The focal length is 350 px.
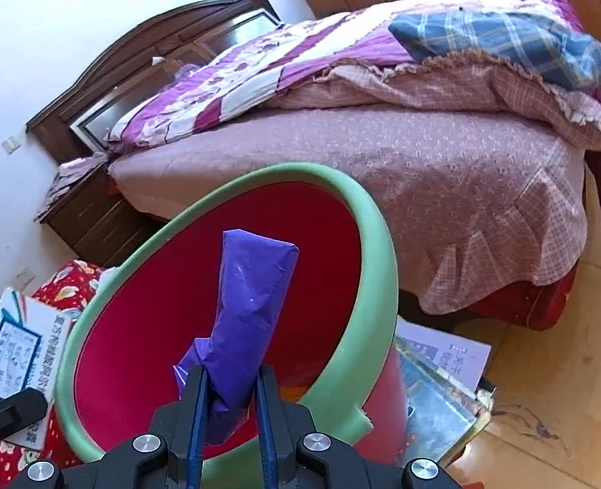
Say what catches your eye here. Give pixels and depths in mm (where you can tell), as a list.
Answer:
- wooden floor (580, 380)
- purple wrapper (246, 317): 105 mm

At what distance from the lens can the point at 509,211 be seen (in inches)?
15.41

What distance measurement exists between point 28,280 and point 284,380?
6.560 feet

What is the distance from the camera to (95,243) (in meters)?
1.603

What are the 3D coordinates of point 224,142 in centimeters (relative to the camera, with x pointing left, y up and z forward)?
(19.9, 28.0, 91.3)

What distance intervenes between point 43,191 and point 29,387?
2.044 metres

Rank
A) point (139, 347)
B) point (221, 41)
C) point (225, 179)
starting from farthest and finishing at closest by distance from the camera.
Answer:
point (221, 41), point (225, 179), point (139, 347)

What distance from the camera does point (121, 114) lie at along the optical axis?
5.822ft

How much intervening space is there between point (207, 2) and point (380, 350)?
2.774 metres

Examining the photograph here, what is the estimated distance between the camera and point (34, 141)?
1540 mm

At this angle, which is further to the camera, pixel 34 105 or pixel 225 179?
pixel 34 105

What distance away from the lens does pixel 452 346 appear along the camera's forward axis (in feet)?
1.237

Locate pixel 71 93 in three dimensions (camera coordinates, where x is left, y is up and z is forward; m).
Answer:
(1.291, 0.960, 1.616)

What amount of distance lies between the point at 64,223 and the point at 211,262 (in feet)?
5.241

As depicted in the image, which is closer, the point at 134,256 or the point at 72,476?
the point at 72,476

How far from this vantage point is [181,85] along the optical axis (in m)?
1.694

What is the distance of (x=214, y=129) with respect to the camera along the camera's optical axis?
3.525 feet

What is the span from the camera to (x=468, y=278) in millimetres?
488
